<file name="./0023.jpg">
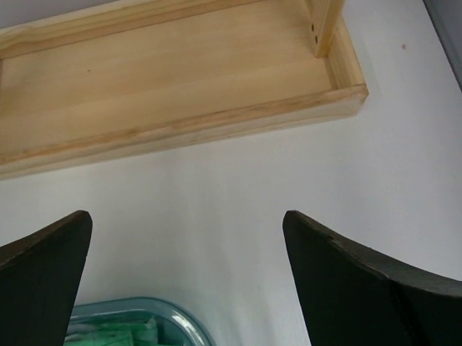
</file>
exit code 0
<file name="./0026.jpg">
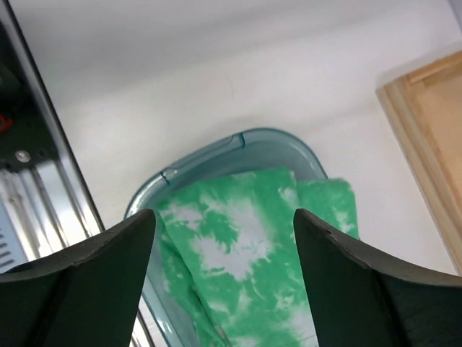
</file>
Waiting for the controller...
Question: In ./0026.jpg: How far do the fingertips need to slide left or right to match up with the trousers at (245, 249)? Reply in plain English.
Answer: Close to 2.2 centimeters right.

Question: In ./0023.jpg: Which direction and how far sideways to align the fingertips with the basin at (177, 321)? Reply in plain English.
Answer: For the basin at (177, 321): 1.2 centimeters left.

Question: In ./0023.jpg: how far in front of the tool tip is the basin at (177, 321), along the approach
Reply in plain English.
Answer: It's 1.1 centimeters.

